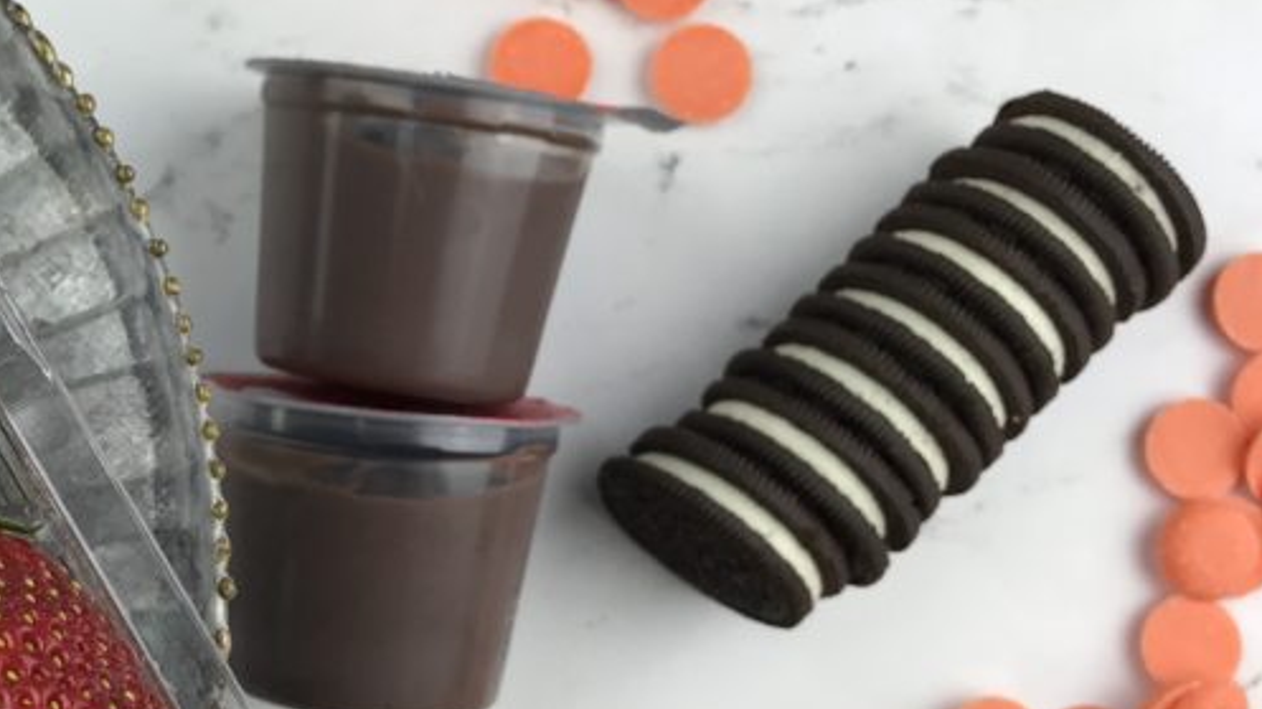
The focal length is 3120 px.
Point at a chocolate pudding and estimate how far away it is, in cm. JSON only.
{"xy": [374, 550], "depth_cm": 56.2}
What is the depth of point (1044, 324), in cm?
58.6
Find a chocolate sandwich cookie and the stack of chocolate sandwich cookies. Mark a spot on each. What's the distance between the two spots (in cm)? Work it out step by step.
Chocolate sandwich cookie: pixel (724, 524), depth ≈ 57.9 cm
Stack of chocolate sandwich cookies: pixel (912, 364), depth ≈ 58.4 cm
Difference across the image ≈ 4.7 cm
Depth difference = 58.4 - 57.9 = 0.5 cm
Total distance = sqrt(difference across the image^2 + depth difference^2) = sqrt(4.7^2 + 0.5^2) = 4.7 cm
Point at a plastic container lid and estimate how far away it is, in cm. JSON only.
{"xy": [382, 420], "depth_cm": 55.5}
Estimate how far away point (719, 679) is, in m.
0.628
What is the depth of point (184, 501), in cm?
50.1
